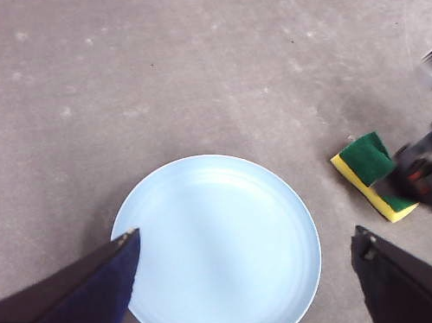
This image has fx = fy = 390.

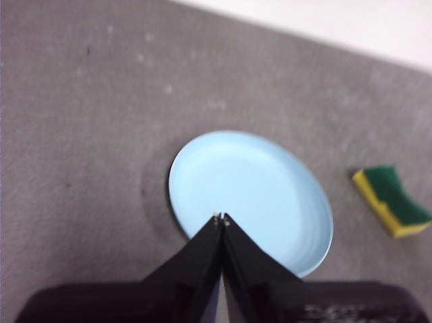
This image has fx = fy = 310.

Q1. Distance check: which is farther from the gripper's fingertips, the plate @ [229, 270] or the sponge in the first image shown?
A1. the sponge

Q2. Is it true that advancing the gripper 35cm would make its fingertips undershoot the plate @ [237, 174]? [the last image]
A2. nope

